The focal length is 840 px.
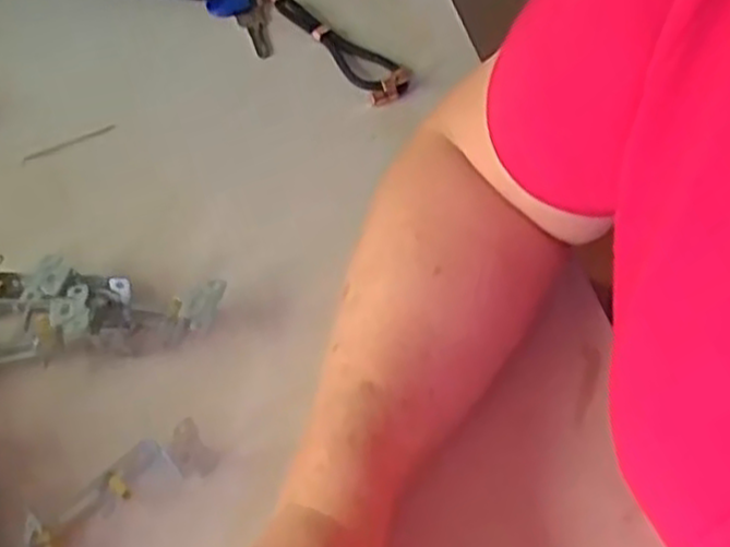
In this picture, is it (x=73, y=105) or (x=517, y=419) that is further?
(x=73, y=105)

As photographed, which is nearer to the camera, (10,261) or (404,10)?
(10,261)

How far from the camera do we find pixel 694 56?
264 mm

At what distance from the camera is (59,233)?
49.6 centimetres

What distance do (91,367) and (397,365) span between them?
0.177 m

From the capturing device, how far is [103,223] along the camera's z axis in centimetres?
49.8

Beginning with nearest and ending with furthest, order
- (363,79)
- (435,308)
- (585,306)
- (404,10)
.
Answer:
1. (435,308)
2. (585,306)
3. (363,79)
4. (404,10)

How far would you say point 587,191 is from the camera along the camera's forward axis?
1.221ft

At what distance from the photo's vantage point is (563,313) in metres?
0.447

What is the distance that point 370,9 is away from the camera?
63.3cm

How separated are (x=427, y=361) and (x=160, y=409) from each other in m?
0.142

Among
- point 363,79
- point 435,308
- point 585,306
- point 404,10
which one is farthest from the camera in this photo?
point 404,10

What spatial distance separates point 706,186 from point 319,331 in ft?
0.834

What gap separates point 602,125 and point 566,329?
14.5cm

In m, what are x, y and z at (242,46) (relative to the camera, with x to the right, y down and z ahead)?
(-0.089, -0.164, 0.611)

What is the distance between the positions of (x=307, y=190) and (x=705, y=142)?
29.4 cm

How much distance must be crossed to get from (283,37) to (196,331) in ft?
0.870

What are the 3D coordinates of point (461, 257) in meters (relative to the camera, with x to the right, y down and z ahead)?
(0.045, -0.008, 0.395)

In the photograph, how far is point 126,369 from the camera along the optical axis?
0.445 meters

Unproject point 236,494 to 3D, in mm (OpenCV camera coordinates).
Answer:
(-62, 107, 402)

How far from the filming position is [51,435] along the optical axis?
419 mm

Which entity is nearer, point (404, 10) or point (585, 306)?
point (585, 306)

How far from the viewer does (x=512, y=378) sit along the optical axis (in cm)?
42.7
